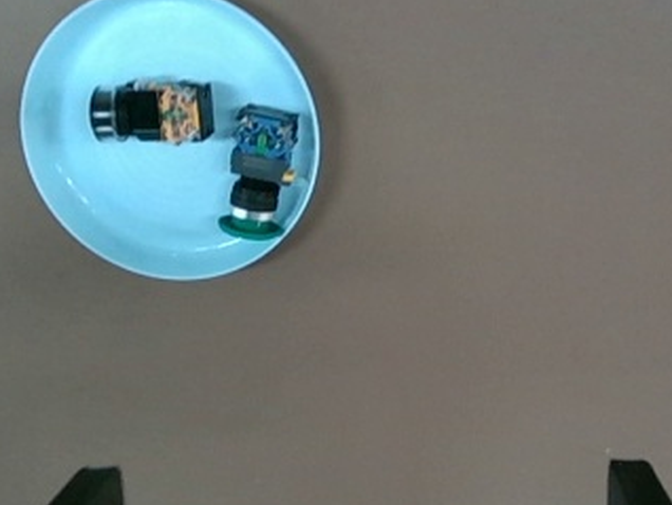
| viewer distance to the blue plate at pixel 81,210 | 54.4 cm |
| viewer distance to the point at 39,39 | 51.6 cm |
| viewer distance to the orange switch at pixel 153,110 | 48.7 cm |
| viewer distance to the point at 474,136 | 49.7 cm |
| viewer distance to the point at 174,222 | 54.1 cm |
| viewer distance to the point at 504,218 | 51.3 cm |
